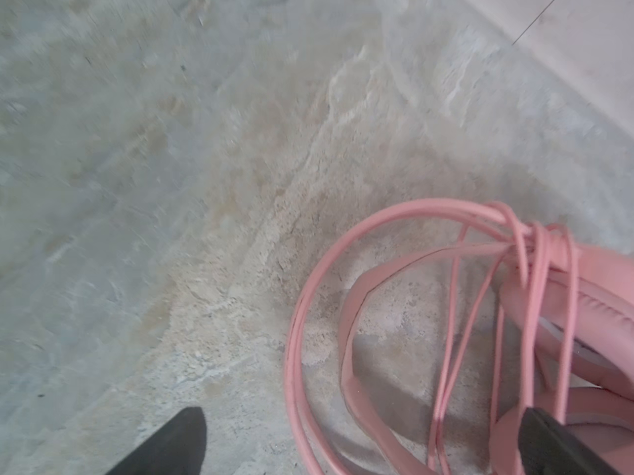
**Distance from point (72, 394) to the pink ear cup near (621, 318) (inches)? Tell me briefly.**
The 3D distance between the pink ear cup near (621, 318) and point (72, 394) comes to 11 inches.

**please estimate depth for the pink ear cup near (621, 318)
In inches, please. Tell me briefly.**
In camera coordinates, the pink ear cup near (621, 318) has a depth of 6 inches.

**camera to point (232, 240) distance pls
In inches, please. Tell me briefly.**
The estimated depth of point (232, 240) from the camera is 8 inches.

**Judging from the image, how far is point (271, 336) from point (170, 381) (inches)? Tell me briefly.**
The distance of point (271, 336) from point (170, 381) is about 2 inches.

